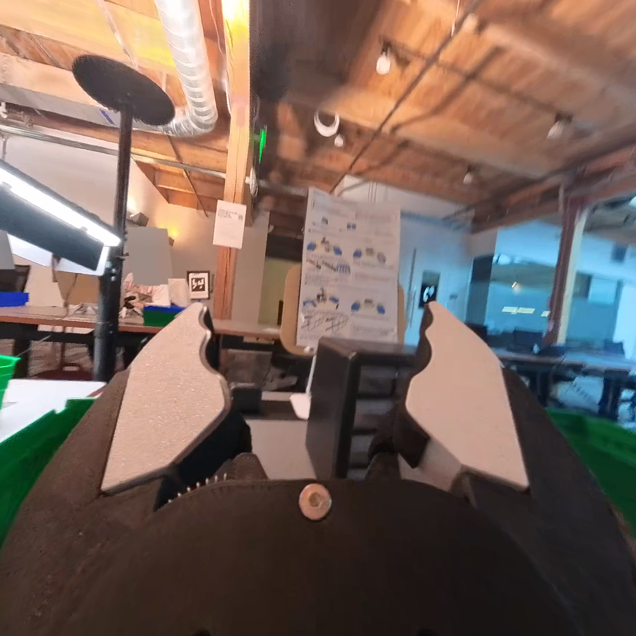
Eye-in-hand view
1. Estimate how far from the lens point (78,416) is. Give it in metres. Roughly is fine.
It's about 0.35 m away.
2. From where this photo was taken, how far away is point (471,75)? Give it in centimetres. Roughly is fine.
270 cm.
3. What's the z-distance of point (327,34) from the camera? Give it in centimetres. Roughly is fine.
246 cm, roughly.
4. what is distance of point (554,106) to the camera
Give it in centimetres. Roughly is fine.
I'd estimate 295 cm.
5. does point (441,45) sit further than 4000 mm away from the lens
no
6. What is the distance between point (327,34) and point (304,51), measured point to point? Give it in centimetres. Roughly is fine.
About 29 cm apart.
